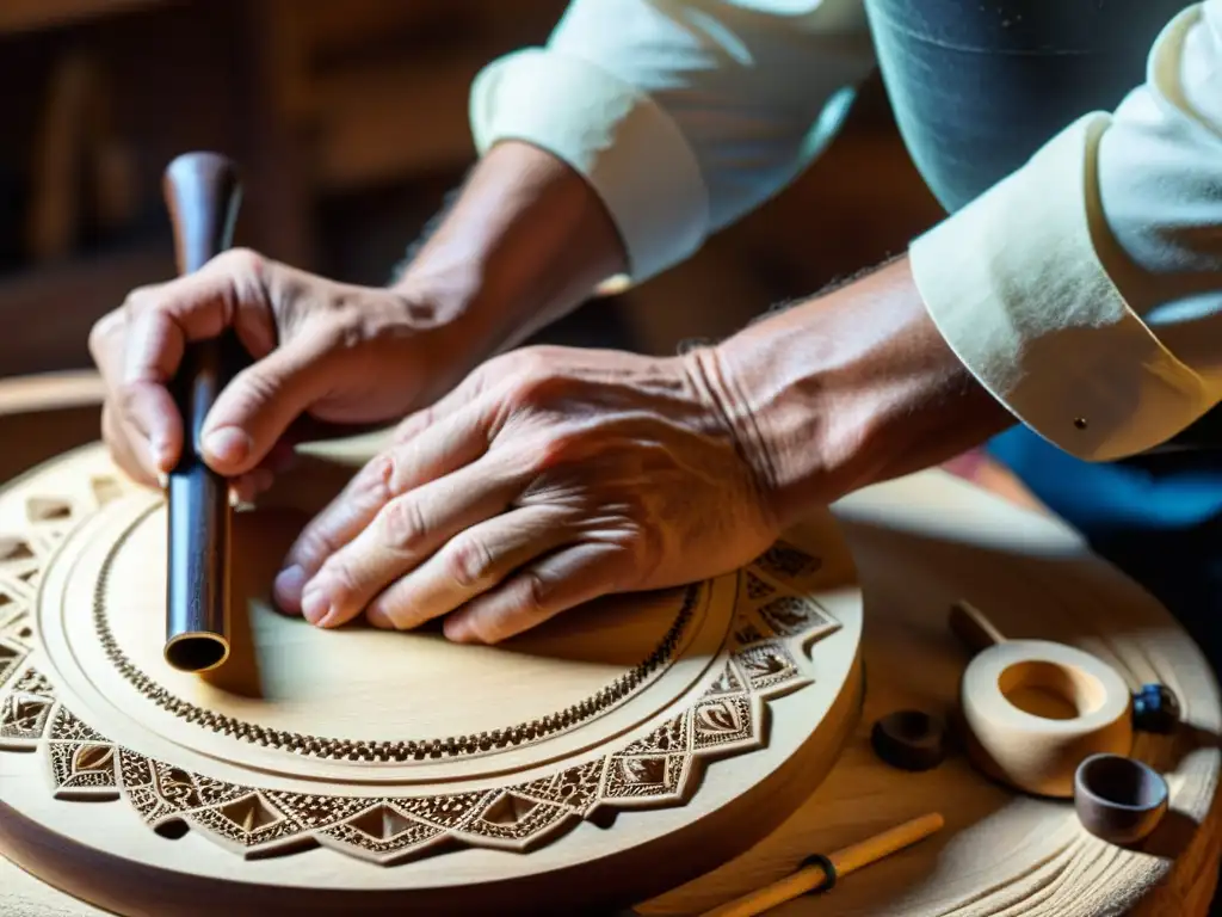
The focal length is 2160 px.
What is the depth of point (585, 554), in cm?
76.1
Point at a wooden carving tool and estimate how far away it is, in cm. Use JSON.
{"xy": [197, 395], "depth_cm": 82.8}
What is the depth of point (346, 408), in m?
0.87
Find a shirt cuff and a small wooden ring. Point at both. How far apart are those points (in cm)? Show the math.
Shirt cuff: at (1054, 309), depth ~ 75.4 cm
Small wooden ring: at (1040, 734), depth ~ 72.5 cm
Offset in the image plane ~ 14.5 cm
Depth offset = 75.4 - 72.5 = 2.9 cm
Distance = sqrt(offset in the image plane**2 + depth offset**2) = sqrt(14.5**2 + 2.9**2) = 14.8 cm
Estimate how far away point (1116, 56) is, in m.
0.84
